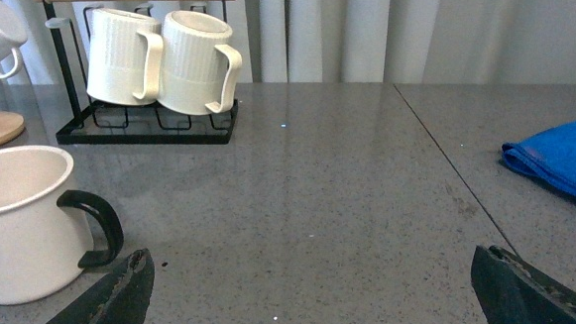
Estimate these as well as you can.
The distance separating the blue cloth at (x=551, y=156) from the fingertips is 416 mm.
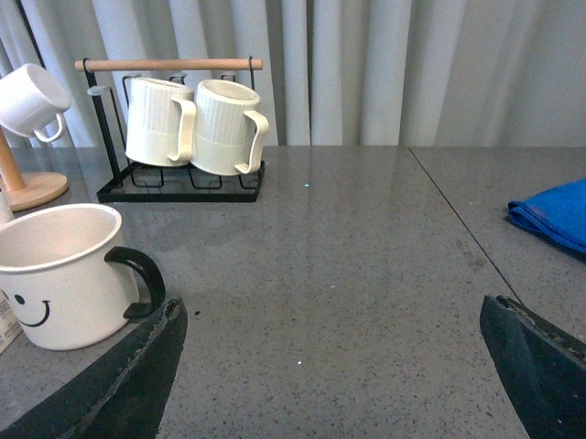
The distance separating the blue cloth at (x=554, y=212) from the fingertips is 417 mm.
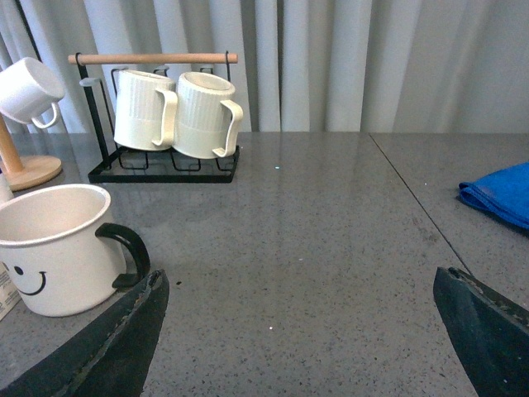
The distance separating the blue cloth at (x=500, y=193) from the fingertips is 416 mm.
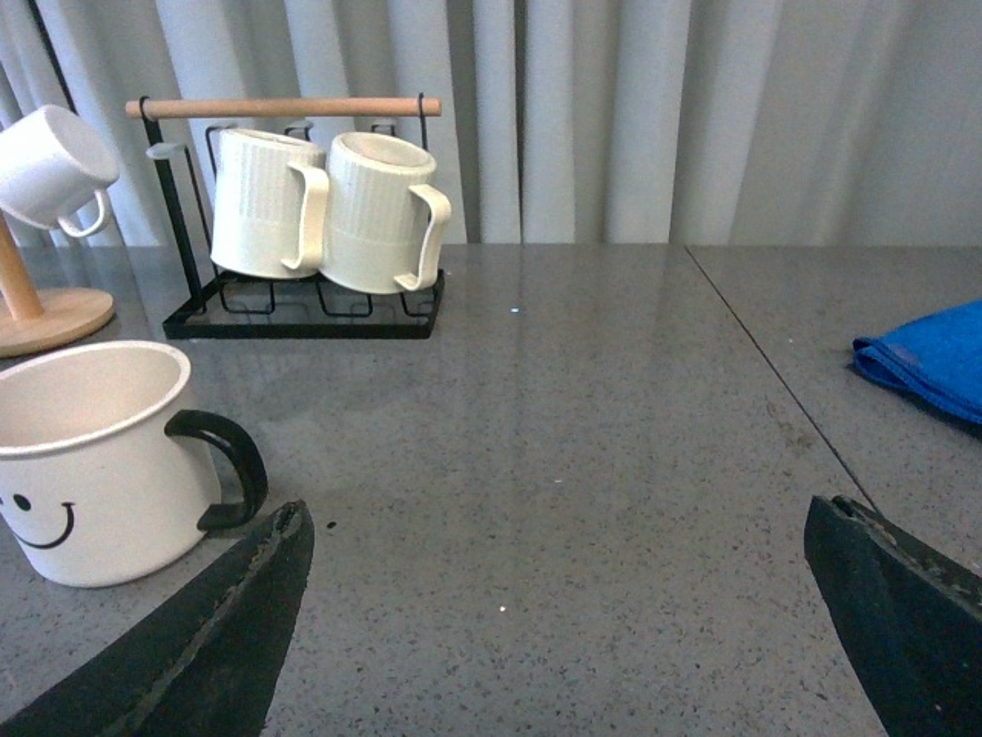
The distance separating the blue cloth at (x=929, y=360) from the fingertips is 415 mm.
